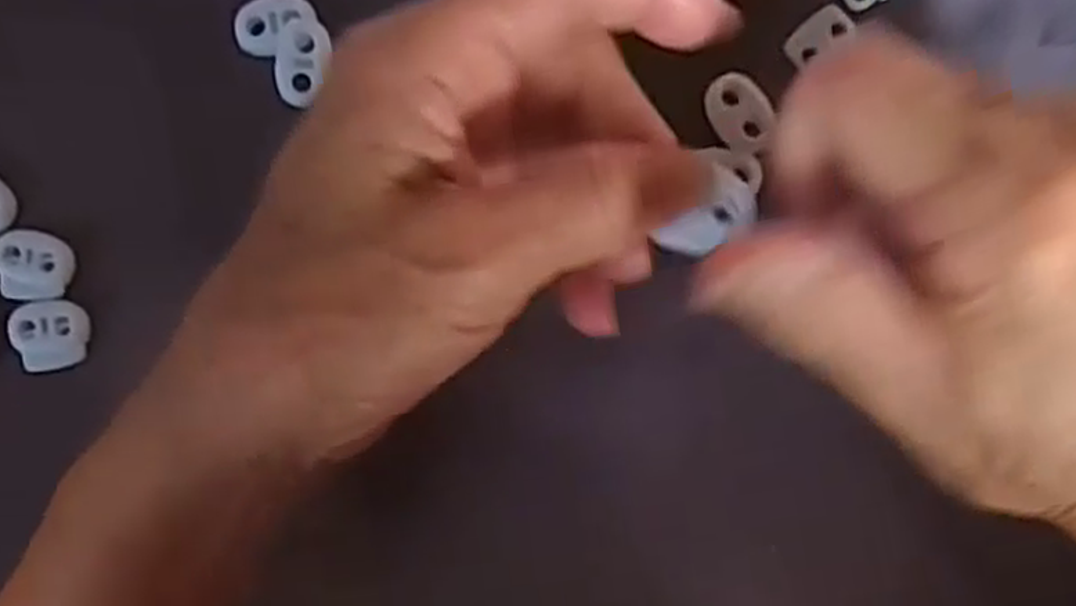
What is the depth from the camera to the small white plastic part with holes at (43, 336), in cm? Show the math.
Opposite edges: (7, 333), (91, 333)
Actual size across the line of sight: about 2.4 cm
Apparent size = 91 - 7 = 84 px
Focal length: about 1010 px
Distance = focal length * actual size / apparent size = 1010 * 2.4 / 84 = 28.9 cm
